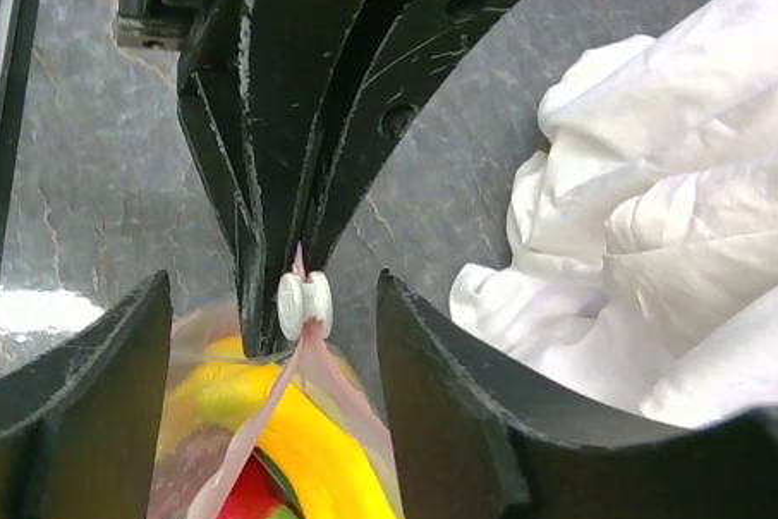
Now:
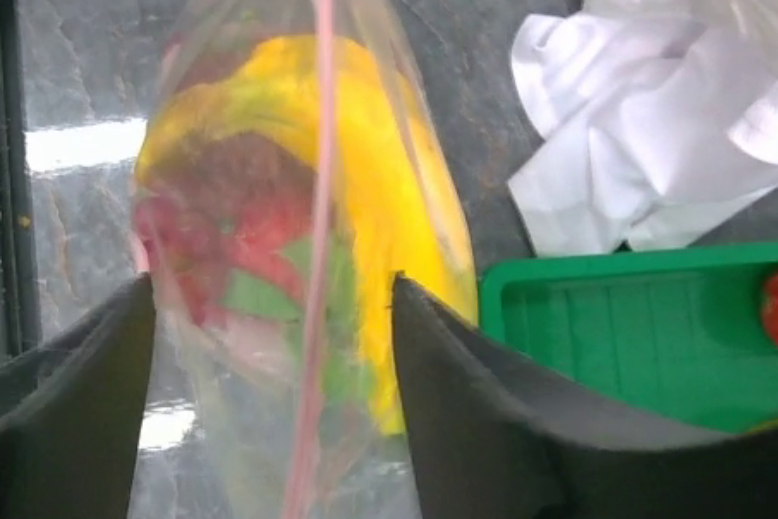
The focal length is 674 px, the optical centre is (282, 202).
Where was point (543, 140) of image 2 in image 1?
hidden
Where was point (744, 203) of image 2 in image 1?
hidden
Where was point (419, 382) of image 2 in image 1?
on the gripper
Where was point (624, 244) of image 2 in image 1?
hidden
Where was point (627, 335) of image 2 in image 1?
out of view
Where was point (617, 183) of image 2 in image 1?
hidden
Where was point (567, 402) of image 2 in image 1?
on the gripper
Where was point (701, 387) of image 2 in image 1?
out of view
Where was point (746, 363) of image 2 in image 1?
out of view
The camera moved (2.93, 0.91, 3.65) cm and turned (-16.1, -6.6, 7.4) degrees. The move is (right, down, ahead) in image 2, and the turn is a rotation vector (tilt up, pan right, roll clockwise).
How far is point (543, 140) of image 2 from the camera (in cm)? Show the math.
In image 1: hidden, so can't triangulate
Estimated depth ≈ 45.1 cm
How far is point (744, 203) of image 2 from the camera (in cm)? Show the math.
In image 1: hidden, so can't triangulate
Estimated depth ≈ 43.1 cm
